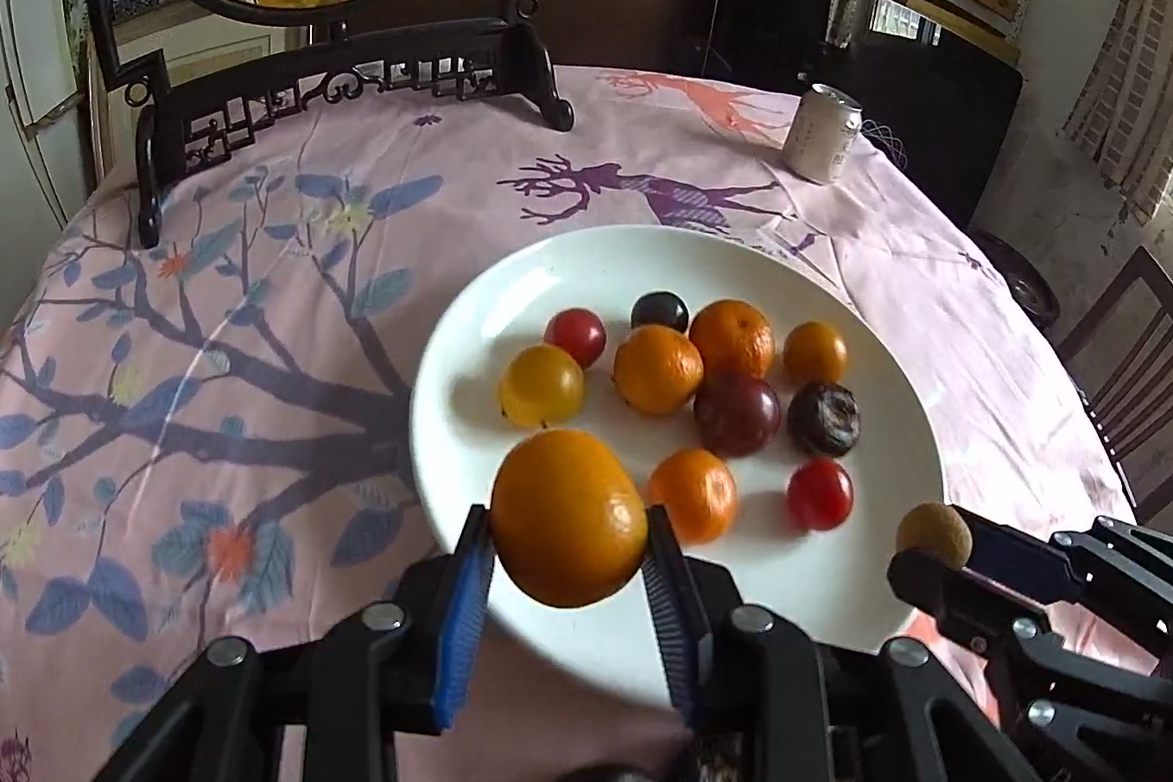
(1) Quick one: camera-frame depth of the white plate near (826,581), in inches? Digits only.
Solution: 8.1
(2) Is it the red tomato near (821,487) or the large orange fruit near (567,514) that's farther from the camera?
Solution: red tomato
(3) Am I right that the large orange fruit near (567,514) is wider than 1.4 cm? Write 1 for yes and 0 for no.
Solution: 1
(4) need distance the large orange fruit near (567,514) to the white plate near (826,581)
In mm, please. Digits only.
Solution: 167
